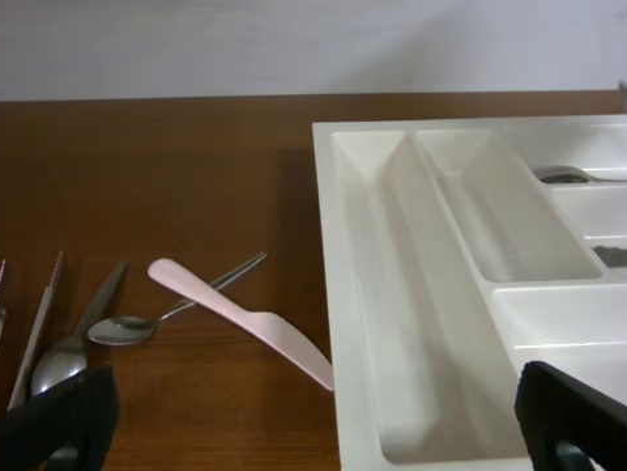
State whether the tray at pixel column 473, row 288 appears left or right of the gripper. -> To line up with the tray at pixel column 473, row 288, the gripper must shift right.
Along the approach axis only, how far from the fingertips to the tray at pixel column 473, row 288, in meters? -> The tray at pixel column 473, row 288 lies ahead of the gripper tips, along the gripper axis, by 0.150 meters.
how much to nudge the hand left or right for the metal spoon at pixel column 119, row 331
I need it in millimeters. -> To line the gripper up with the metal spoon at pixel column 119, row 331, it needs to move 132 millimeters to the left.
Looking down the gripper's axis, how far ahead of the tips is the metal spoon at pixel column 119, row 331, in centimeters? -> The gripper's remaining advance to be level with the metal spoon at pixel column 119, row 331 is 15.2 centimeters.
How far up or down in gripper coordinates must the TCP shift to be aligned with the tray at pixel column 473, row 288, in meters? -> The up/down offset of the tray at pixel column 473, row 288 from the tool axis, in the gripper's own frame, is 0.071 meters down.
